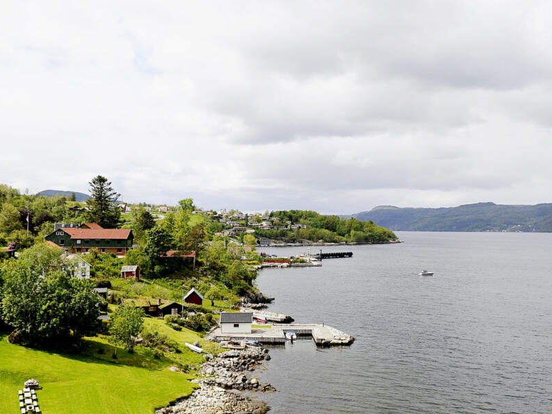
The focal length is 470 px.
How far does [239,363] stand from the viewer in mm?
58430

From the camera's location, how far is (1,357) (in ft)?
153

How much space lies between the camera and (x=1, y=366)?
44.5 m

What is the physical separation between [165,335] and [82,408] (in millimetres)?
22597

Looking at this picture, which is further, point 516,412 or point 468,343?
point 468,343

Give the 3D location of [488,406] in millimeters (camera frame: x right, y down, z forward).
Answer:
(21430, 20098, 46346)

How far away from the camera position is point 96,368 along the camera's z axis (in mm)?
48311

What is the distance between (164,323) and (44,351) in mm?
21591

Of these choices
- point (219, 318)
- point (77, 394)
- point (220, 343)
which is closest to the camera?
point (77, 394)

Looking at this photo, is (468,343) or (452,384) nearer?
(452,384)

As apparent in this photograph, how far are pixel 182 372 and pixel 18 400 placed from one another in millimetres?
17505

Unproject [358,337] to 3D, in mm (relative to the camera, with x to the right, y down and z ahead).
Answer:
(13058, 20504, 73492)

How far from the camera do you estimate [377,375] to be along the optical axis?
55636 millimetres

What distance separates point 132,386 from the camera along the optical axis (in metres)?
45.3

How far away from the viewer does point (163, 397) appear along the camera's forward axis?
147ft

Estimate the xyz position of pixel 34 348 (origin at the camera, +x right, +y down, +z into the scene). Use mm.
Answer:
(-25312, 14926, 51018)

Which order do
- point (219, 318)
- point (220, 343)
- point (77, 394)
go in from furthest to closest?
point (219, 318) > point (220, 343) > point (77, 394)

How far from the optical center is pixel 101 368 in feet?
159

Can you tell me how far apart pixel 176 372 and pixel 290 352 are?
1879 centimetres

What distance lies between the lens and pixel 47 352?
5081 centimetres

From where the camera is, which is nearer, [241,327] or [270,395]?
[270,395]

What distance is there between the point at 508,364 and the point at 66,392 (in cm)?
5139

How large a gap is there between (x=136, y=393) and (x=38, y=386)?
818 cm
